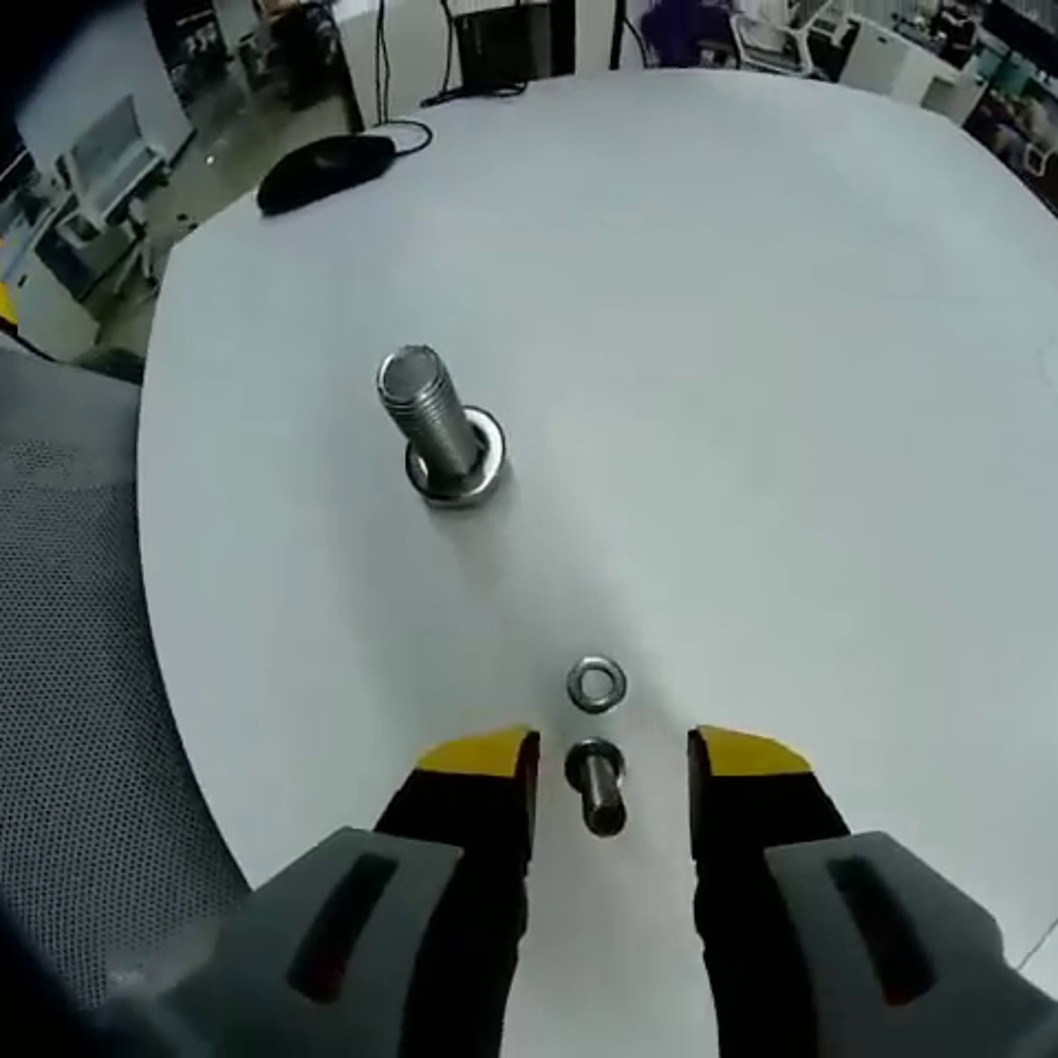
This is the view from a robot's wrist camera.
- How wide must the gripper open to fit around the small steel washer at pixel (596, 704) (cm)?
- 2.0 centimeters.
- please estimate depth for the small steel washer at pixel (596, 704)
Use cm.
- 15.0 centimeters.
